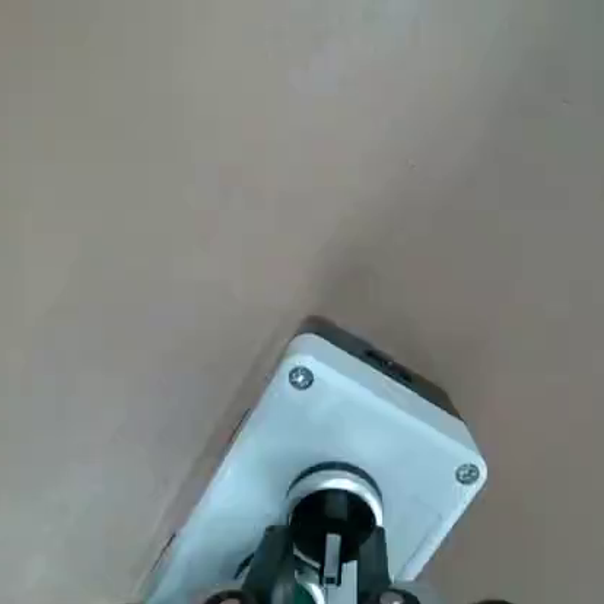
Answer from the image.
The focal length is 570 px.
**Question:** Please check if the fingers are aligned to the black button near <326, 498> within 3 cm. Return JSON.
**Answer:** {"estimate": true}

